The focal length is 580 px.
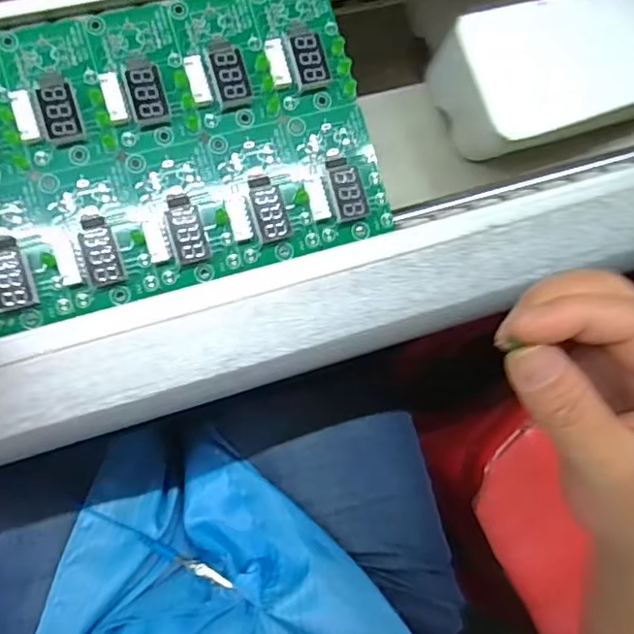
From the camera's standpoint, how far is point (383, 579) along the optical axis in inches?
15.88

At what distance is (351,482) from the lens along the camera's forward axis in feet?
1.366

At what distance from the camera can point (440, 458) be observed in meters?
0.655

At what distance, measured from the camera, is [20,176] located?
9.61 inches

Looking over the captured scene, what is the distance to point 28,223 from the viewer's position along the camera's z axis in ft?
0.798

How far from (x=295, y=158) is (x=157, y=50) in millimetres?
76

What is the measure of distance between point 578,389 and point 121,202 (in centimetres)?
19.4

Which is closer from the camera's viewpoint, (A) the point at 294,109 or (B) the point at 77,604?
(A) the point at 294,109

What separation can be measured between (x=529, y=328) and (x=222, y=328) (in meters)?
0.120

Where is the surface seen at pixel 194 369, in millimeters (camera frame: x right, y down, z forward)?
(-51, 22, 240)

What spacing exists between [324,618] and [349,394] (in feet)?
0.557

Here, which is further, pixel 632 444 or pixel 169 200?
pixel 169 200

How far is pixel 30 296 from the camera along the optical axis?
239 millimetres

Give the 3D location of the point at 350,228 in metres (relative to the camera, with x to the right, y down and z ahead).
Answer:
(0.015, -0.040, 0.268)

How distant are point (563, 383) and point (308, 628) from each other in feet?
0.783

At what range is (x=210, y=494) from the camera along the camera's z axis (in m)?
0.422

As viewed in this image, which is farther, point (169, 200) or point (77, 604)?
point (77, 604)

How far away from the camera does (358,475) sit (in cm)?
41.7

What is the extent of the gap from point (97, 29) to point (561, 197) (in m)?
0.224

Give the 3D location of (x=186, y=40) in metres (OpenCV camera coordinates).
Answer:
(-0.058, -0.123, 0.260)

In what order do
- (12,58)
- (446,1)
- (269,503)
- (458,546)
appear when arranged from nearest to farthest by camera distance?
(12,58) → (446,1) → (269,503) → (458,546)

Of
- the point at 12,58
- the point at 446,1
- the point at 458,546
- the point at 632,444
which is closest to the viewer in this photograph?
the point at 632,444

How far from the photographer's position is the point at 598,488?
0.654 feet
